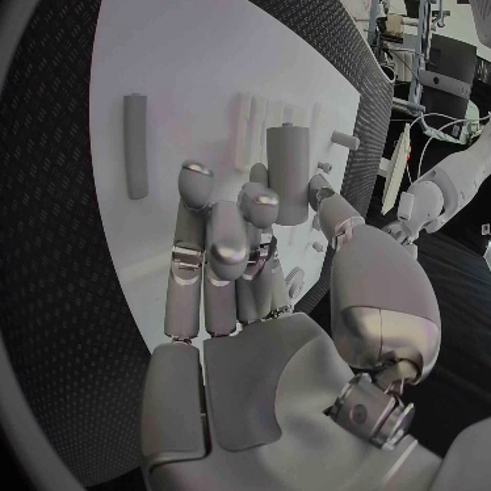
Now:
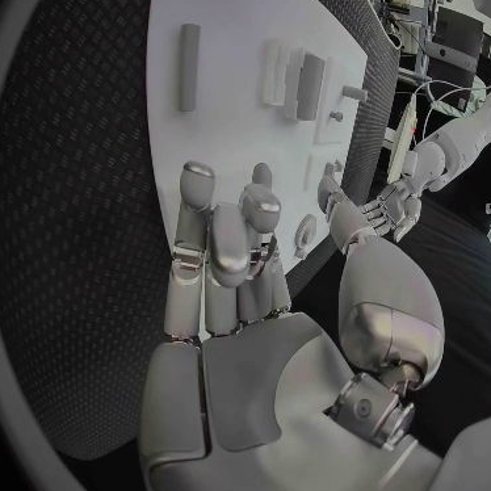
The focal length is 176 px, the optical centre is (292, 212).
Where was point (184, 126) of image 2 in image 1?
[140, 210]
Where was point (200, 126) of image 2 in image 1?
[158, 207]
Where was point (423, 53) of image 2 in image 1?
[416, 81]
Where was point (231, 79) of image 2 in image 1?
[193, 148]
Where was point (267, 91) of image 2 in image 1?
[238, 154]
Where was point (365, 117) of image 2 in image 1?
[358, 158]
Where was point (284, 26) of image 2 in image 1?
[259, 75]
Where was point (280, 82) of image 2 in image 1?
[255, 141]
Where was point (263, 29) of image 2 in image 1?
[231, 82]
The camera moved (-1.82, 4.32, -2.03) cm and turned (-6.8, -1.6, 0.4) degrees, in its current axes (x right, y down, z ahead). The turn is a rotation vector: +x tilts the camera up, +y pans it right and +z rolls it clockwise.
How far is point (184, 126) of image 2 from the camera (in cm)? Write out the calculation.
Match in image 1: (140, 210)
Lens distortion: too large to triangulate
Estimated depth ≈ 12.0 cm
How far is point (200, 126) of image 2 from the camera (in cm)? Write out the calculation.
Match in image 1: (158, 207)
Lens distortion: too large to triangulate
Estimated depth ≈ 13.1 cm
